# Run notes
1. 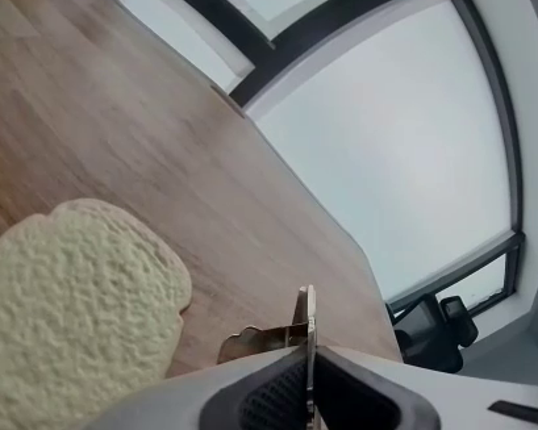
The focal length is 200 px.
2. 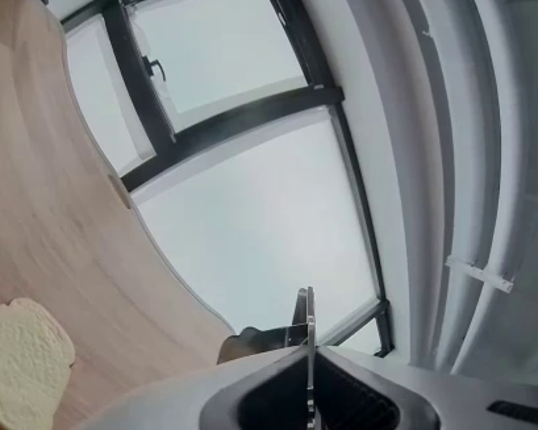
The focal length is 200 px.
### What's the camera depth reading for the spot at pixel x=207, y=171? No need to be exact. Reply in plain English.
Depth: 99 centimeters.

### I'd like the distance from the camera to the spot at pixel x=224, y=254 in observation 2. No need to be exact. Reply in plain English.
The camera is 108 centimeters from the spot at pixel x=224, y=254 in observation 2.

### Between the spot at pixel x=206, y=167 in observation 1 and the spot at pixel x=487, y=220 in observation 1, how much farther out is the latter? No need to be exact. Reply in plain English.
Depth difference is 58 centimeters.

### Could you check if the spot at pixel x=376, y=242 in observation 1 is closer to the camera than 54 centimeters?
no

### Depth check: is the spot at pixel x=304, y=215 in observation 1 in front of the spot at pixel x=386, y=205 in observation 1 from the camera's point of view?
yes

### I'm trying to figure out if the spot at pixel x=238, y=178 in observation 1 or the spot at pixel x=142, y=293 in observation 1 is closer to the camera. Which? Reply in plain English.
The spot at pixel x=142, y=293 in observation 1 is closer to the camera.

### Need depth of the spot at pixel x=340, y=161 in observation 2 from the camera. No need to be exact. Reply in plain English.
The camera is 117 centimeters from the spot at pixel x=340, y=161 in observation 2.

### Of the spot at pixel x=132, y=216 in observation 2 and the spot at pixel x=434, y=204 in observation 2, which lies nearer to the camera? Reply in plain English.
The spot at pixel x=132, y=216 in observation 2, it seems.

